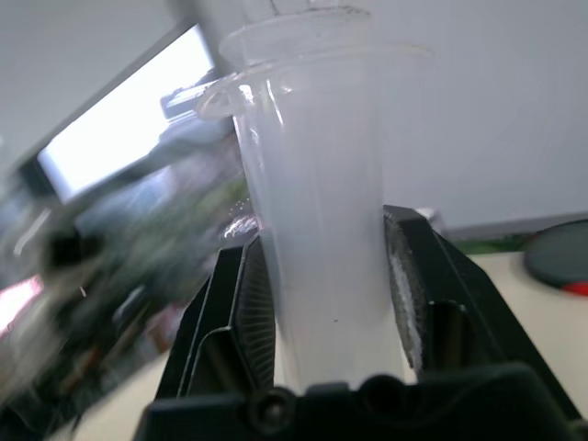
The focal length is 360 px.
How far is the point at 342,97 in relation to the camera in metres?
0.08

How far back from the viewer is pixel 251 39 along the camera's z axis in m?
0.08

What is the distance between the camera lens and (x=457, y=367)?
7.1 cm

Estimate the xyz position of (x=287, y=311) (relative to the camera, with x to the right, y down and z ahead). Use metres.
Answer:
(-0.001, 0.023, 0.093)

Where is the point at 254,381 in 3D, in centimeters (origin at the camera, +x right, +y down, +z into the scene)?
(-0.6, 3.0, 6.7)

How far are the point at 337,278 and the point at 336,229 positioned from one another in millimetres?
13

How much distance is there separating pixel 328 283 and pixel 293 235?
15 mm

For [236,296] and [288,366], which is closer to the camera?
[236,296]

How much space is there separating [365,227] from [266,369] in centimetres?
3.8

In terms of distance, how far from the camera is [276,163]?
8.2cm

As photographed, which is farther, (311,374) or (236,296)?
(311,374)

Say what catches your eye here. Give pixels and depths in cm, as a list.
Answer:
- barrel (317, 212): 8.3 cm

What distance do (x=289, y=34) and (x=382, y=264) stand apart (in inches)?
2.27

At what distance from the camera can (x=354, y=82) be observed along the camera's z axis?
7.8cm

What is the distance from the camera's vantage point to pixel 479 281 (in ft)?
0.22

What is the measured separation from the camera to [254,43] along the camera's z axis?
0.08m

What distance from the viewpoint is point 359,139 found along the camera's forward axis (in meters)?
0.08
